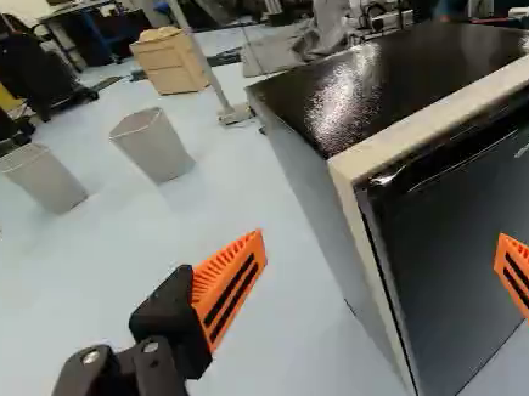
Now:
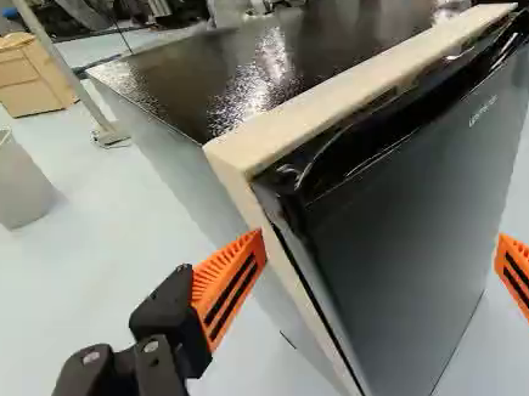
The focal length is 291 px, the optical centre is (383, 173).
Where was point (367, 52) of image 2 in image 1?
[444, 91]
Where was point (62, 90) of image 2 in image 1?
[198, 75]
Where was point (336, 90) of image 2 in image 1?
[416, 124]
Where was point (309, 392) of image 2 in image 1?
[363, 352]
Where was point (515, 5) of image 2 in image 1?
out of view
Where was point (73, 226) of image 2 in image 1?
[200, 186]
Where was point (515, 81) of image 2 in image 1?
out of view
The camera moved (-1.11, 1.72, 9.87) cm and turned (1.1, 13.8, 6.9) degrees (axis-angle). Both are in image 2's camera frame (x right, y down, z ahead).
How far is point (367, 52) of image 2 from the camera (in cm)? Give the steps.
In image 1: (444, 91)
Lens distortion: small
With the camera's turn undone = (444, 91) rotated by (-1.1, -13.8, -6.9) degrees = (363, 96)
Parallax in y = 96 - 52 = 44 px
Pixels from centre = 96 - 173 = -77 px
Depth = (focal length * move down - pixels from centre * move ahead) / parallax = (291 * 1.72 - (-77) * 9.87) / 44 = (500.52 - (-759.99)) / 44 = 1260.51 / 44 = 28.6 cm
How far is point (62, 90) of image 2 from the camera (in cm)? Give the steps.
In image 1: (198, 75)
Lens distortion: too large to triangulate
Estimated depth ~ 237.4 cm
